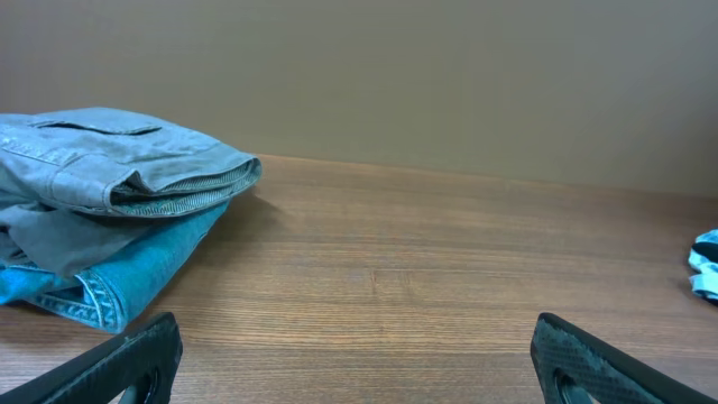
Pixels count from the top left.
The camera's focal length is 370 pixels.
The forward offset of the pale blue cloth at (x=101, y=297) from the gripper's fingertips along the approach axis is 12.8 cm.
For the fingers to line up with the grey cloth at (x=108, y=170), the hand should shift 16.4 cm left.
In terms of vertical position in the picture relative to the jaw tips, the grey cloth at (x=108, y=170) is further up.
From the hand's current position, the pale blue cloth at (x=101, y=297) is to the left.
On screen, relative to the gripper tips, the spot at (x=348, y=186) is higher.
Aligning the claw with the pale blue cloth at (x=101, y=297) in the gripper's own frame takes 18.2 cm left and 10.0 cm down.
